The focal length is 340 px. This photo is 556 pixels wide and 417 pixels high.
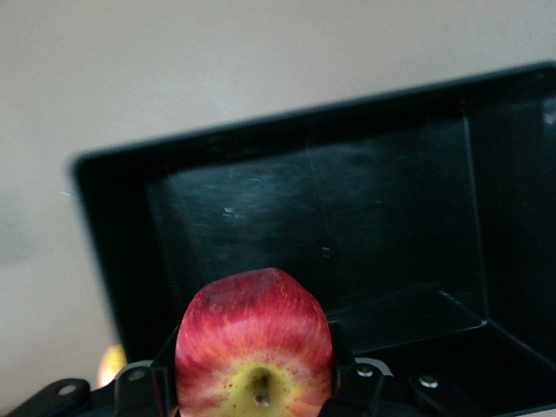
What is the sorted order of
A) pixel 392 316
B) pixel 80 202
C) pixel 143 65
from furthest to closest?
pixel 392 316 > pixel 143 65 > pixel 80 202

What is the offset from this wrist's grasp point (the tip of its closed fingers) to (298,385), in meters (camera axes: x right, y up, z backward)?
(0.017, -0.004, 0.036)

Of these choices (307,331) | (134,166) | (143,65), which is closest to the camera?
(307,331)

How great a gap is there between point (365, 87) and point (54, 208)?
12.05 inches

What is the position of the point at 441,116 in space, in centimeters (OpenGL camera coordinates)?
(14.9, 8.8, -30.9)

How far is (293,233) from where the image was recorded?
0.319 m

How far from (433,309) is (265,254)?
0.585ft

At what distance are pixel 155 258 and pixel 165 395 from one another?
196mm

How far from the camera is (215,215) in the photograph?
0.314 m

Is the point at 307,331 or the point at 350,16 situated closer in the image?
the point at 307,331

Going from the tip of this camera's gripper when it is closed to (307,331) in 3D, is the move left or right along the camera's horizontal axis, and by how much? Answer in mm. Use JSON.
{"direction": "right", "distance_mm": 21}

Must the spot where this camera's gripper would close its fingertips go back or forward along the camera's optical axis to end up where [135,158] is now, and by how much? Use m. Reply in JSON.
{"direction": "forward", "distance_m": 0.075}

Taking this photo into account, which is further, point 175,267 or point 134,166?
point 175,267

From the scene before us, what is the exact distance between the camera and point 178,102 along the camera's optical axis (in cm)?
30.0

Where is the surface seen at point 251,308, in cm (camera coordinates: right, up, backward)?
(-1.2, -3.9, -13.5)

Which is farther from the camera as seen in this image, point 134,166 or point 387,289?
point 387,289

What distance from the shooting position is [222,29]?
293 mm

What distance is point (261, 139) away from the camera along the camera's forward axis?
0.959 ft

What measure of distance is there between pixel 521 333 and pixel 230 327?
0.987 ft

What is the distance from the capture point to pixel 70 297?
1.051ft

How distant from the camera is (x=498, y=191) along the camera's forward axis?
29.4 cm

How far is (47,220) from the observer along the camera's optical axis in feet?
1.013

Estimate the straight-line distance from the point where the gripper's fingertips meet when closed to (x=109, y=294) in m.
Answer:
0.117

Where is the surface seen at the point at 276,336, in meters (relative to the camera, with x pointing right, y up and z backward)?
(-0.002, -0.047, -0.127)

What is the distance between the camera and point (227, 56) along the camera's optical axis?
29.6cm

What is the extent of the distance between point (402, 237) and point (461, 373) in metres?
0.126

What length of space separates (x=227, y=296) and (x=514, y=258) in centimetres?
27.0
